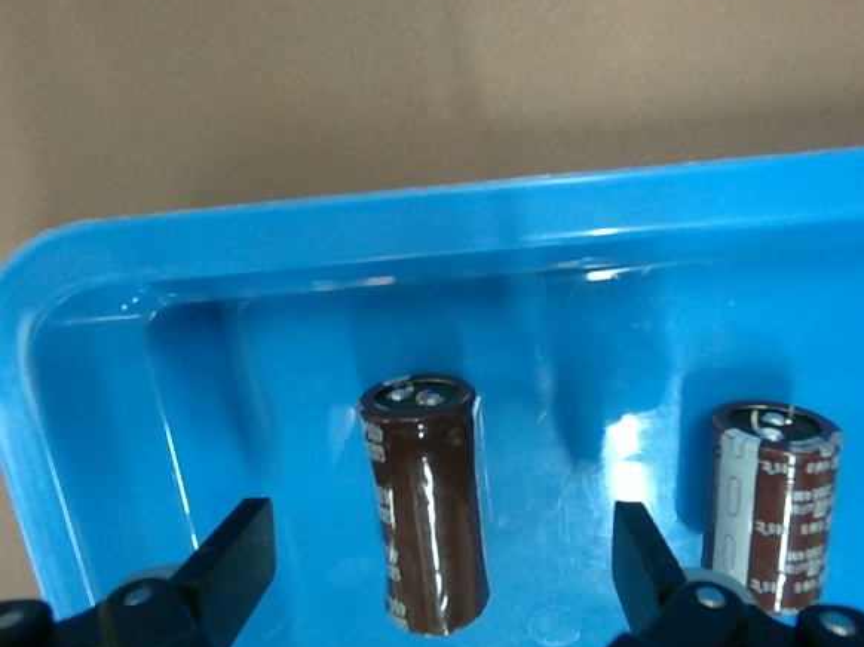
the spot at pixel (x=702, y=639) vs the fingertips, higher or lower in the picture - Lower.
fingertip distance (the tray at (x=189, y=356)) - 0.086 m.
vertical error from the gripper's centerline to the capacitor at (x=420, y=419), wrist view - Up by 0.041 m.
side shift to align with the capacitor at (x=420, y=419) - Left by 0.003 m.
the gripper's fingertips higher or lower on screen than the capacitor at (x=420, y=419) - Lower.
